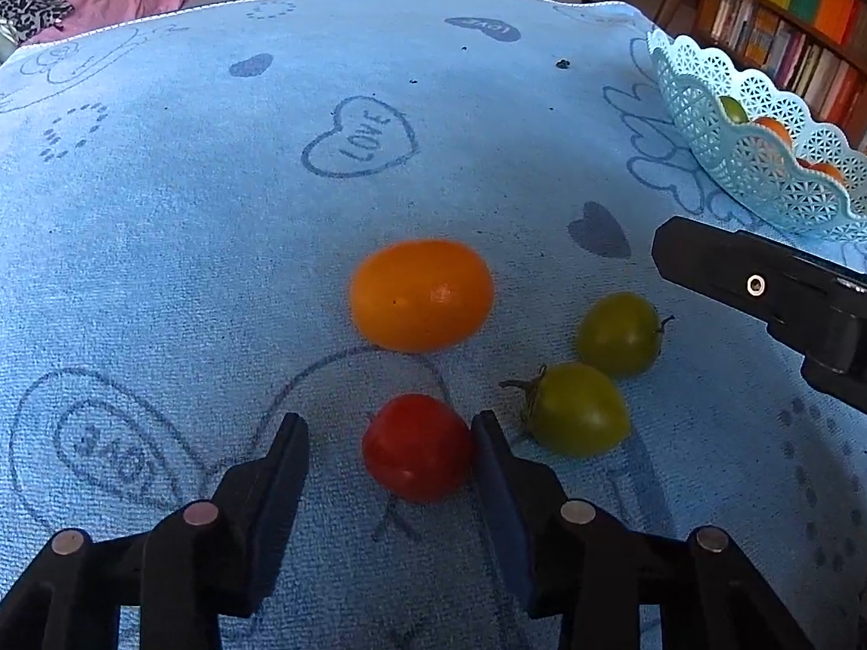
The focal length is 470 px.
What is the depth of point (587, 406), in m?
0.118
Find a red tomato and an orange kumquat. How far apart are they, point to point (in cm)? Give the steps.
Red tomato: pixel (417, 450), depth ~ 10.7 cm
Orange kumquat: pixel (421, 296), depth ~ 13.1 cm
Difference across the image ~ 3.7 cm
Depth difference = 13.1 - 10.7 = 2.4 cm
Total distance = sqrt(difference across the image**2 + depth difference**2) = sqrt(3.7**2 + 2.4**2) = 4.4 cm
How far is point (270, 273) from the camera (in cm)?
16.9
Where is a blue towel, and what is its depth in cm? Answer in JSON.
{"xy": [168, 261], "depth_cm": 17.0}
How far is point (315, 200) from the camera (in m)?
0.196
